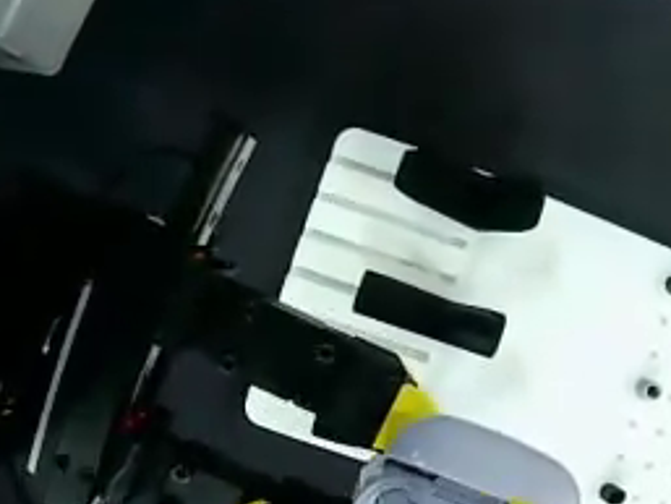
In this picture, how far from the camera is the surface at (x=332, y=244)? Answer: Roughly 27.2 centimetres
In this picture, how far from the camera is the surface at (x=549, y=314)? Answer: Roughly 26.3 centimetres
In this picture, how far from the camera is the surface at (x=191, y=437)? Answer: Roughly 26.7 centimetres
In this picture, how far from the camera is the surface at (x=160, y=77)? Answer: Roughly 29.8 centimetres
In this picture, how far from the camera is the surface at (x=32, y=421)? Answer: Roughly 12.1 centimetres
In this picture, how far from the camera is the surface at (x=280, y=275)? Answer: Roughly 27.9 centimetres
